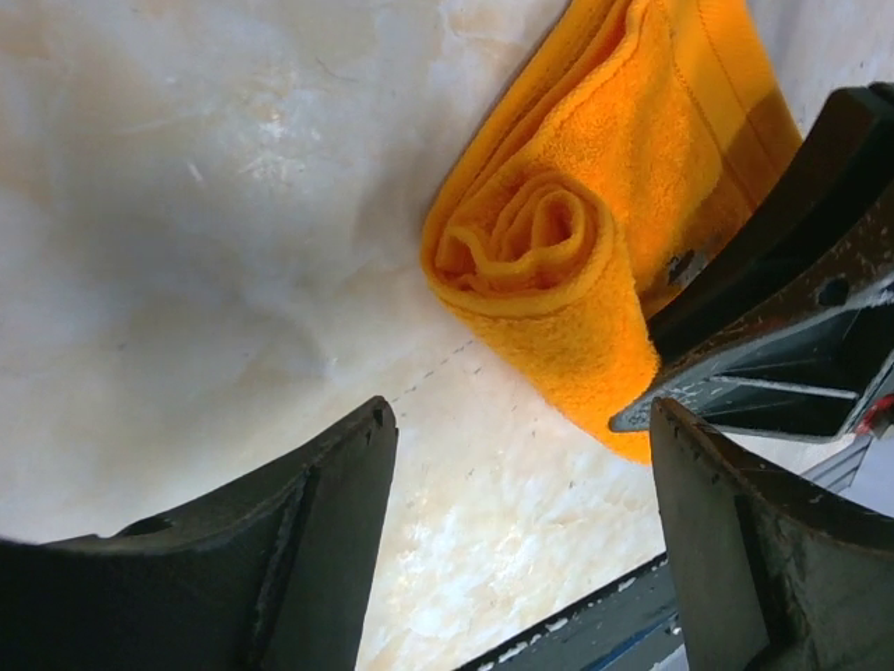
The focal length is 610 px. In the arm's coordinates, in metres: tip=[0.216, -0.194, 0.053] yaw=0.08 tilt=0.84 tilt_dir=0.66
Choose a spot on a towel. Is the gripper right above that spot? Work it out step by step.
Towel: at (627, 154)
Going straight down, the gripper lands at: (421, 353)
Gap right in the image ≈ 0.067 m
Gap up in the image ≈ 0.052 m
Image right, in the arm's axes = (cos(yaw), sin(yaw)) = (cos(0.08), sin(0.08)) = (0.997, 0.080)
Image up, in the arm's axes = (-sin(yaw), cos(yaw)) = (-0.080, 0.997)
Move = gap right × image right + gap up × image up = 0.067 × (0.997, 0.080) + 0.052 × (-0.080, 0.997) = (0.063, 0.057) m
Goal = tip + move = (0.216, -0.194) + (0.063, 0.057) = (0.279, -0.137) m
Length of the move = √(0.063² + 0.057²) = 0.085 m
Lined up (within 0.02 m)? 0.085 ≥ 0.02, so no
